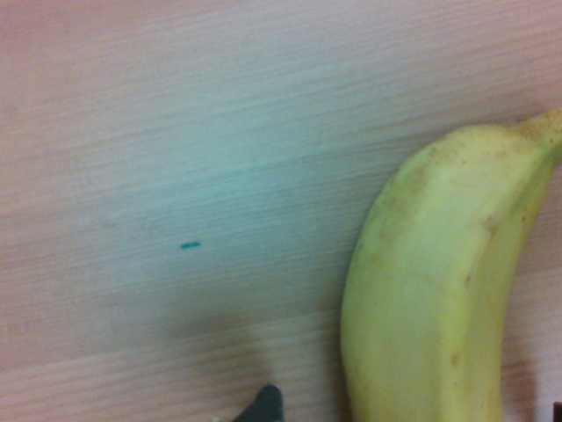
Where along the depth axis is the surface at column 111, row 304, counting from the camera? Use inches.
I'd say 5.2 inches.
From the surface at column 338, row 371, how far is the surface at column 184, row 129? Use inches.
Just about 2.8 inches.
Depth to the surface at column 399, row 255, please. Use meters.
About 0.106 meters from the camera.
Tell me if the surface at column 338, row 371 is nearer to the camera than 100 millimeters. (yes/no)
no
